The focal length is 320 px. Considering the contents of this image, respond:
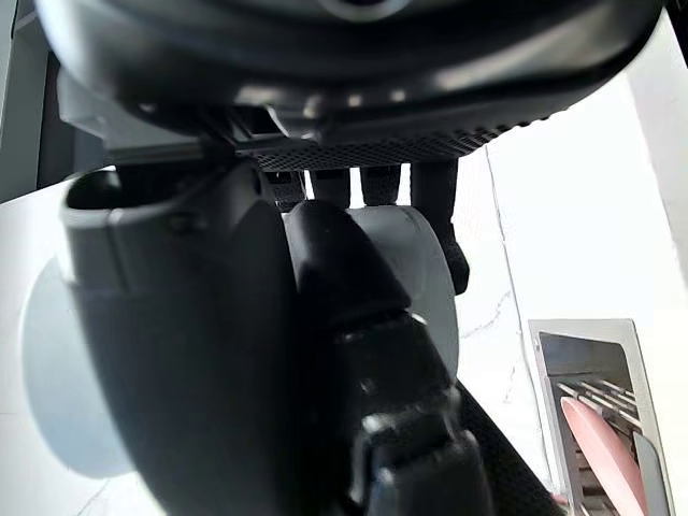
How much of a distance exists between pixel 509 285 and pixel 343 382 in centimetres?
81.4

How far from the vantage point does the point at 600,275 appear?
1.133 ft

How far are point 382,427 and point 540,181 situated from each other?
0.54 meters

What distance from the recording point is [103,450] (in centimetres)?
9.7

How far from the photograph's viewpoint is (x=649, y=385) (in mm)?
276

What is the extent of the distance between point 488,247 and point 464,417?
0.81 metres

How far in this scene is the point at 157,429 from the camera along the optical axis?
0.05 meters

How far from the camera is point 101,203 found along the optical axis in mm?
49

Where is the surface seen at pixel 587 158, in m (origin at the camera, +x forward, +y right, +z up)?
(0.330, 0.243, 0.108)

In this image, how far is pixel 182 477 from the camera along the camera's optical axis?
0.171 feet

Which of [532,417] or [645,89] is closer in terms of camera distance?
[645,89]

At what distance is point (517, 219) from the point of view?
67.1 cm

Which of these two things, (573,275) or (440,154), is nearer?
(440,154)

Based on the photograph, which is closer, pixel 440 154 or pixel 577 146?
pixel 440 154

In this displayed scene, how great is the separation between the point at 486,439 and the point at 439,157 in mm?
74

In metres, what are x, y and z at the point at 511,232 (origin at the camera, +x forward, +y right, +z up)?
(0.752, 0.372, 0.071)

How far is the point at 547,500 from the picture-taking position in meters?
0.06

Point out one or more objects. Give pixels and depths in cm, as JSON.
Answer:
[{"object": "cup", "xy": [427, 275], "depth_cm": 10.5}]
